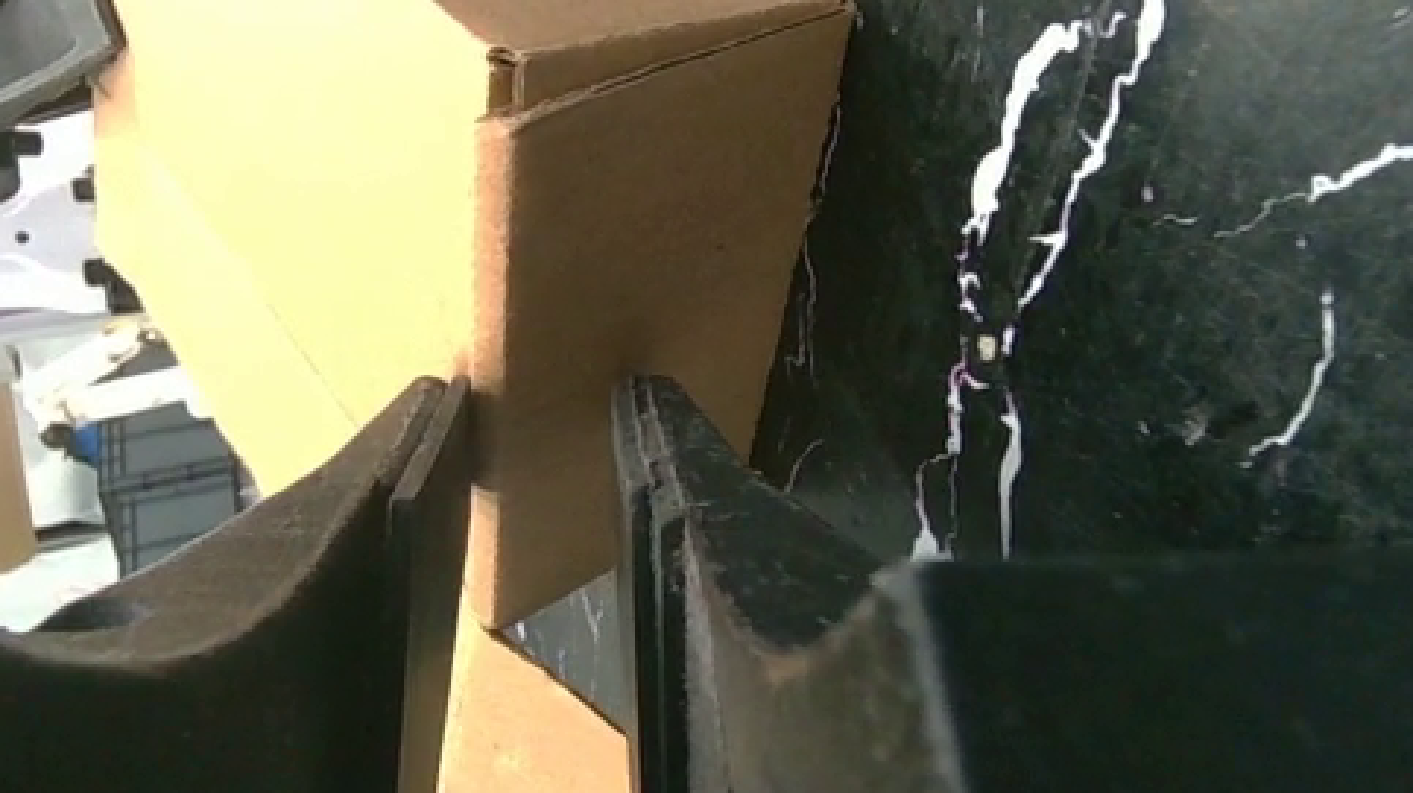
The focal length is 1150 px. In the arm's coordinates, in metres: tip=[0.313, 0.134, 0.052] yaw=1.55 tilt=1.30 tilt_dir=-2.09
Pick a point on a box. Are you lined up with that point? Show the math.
Box: pixel (457, 103)
Spot straight below the gripper: (546, 397)
Offset right in the picture ≈ 0.004 m
Offset up in the picture ≈ 0.041 m
Picture right, in the arm's axes = (cos(yaw), sin(yaw)) = (cos(1.55), sin(1.55)) = (0.021, 1.000)
Picture up, in the arm's axes = (-sin(yaw), cos(yaw)) = (-1.000, 0.021)
Move = offset right * picture right + offset up * picture up = 0.004 * (0.021, 1.000) + 0.041 * (-1.000, 0.021) = (-0.041, 0.005) m
Target = tip + move = (0.313, 0.134) + (-0.041, 0.005) = (0.272, 0.139) m
Distance to move = sqrt((-0.041)^2 + 0.005^2) = 0.041 m
Lined up (within 0.02 m)? 0.041 >= 0.02, so no
